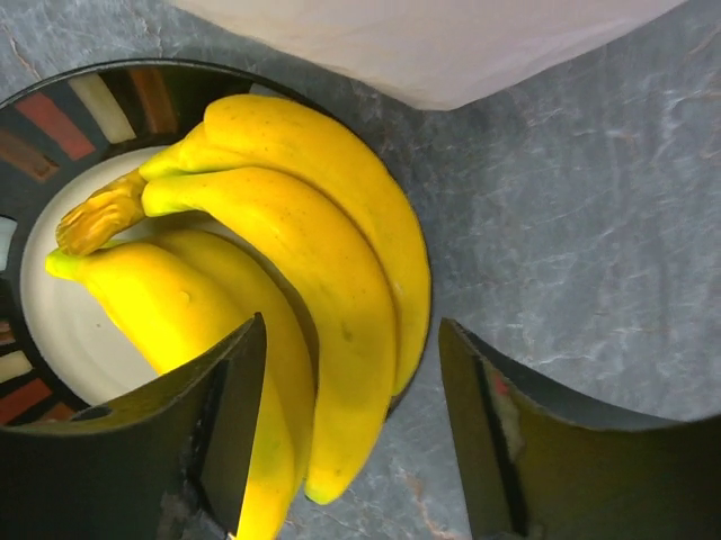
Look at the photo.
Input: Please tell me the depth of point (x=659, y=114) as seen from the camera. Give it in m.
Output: Around 0.220 metres
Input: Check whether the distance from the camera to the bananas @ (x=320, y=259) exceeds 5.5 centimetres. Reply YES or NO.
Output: YES
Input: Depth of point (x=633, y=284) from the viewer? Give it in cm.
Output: Around 25.9 centimetres
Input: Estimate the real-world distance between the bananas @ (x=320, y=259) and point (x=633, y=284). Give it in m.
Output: Around 0.214 metres
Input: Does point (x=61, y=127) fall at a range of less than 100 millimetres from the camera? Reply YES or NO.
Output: NO
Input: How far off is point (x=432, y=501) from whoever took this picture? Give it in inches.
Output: Around 12.2 inches
